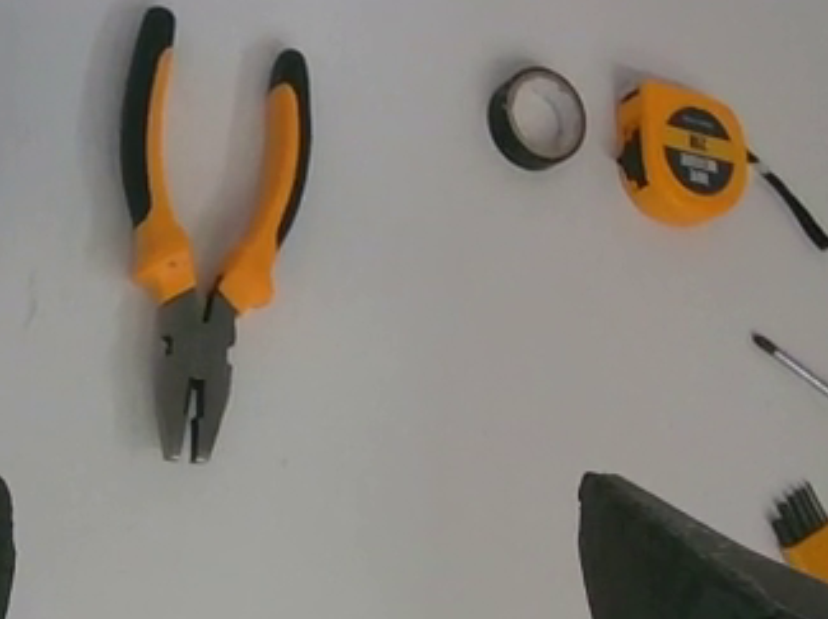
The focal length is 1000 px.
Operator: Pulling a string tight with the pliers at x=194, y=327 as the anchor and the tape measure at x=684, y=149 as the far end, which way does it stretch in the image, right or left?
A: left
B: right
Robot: B
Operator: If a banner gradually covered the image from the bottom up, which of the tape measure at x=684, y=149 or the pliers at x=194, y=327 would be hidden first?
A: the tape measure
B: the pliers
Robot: B
